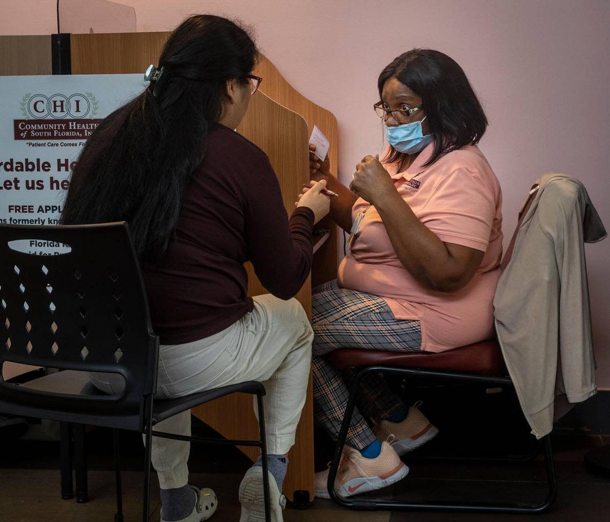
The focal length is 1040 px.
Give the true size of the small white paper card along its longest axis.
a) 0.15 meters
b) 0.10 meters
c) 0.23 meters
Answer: b
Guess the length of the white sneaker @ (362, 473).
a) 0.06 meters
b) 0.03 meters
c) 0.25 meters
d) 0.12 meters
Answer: c
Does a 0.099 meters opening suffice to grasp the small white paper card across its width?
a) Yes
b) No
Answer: a
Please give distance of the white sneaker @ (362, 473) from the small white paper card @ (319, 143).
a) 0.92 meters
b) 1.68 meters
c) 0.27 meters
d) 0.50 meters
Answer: a
